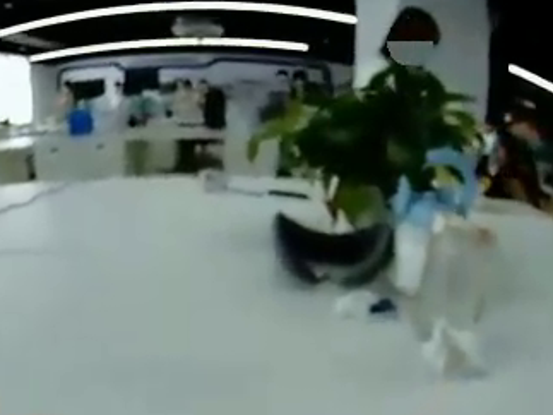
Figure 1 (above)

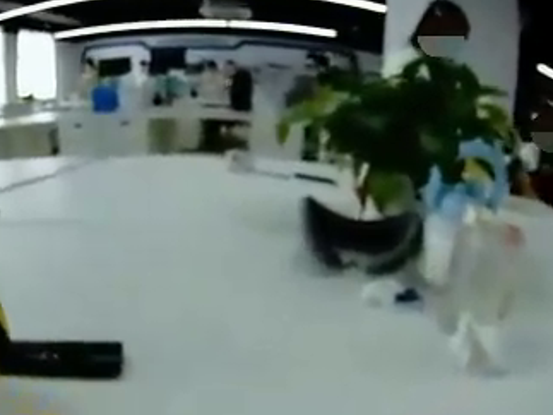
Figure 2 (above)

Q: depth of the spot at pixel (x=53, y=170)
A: about 90.3 centimetres
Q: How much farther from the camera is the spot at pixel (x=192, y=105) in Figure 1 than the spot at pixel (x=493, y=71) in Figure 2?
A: 133.0 centimetres
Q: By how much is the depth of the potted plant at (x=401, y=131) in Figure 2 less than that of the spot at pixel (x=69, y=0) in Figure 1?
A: 321.0 centimetres
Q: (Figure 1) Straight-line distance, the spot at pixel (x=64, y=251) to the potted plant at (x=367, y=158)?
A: about 51.3 centimetres
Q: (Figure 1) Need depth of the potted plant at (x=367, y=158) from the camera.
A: about 50.1 centimetres
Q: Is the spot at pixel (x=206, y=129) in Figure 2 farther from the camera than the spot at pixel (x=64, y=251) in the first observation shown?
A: yes
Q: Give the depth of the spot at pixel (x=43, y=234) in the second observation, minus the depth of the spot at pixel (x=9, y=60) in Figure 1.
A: -361.2 centimetres
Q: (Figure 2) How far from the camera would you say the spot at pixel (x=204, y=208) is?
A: about 67.7 centimetres
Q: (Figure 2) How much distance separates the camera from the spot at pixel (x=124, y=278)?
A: about 41.4 centimetres
